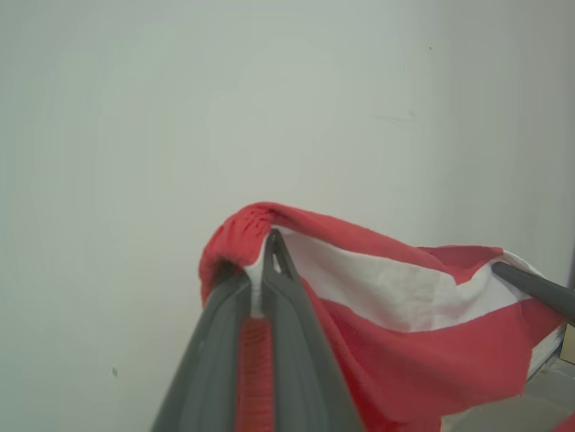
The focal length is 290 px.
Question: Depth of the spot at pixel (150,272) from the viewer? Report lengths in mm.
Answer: roughly 286 mm

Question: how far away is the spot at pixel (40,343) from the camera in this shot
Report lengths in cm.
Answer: roughly 23.1 cm

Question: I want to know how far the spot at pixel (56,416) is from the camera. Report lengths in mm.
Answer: roughly 239 mm

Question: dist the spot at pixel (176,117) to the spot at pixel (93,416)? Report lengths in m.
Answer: roughly 0.316 m

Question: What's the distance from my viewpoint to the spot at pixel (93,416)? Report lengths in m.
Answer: roughly 0.258 m

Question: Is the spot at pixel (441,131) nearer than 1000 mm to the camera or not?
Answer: yes

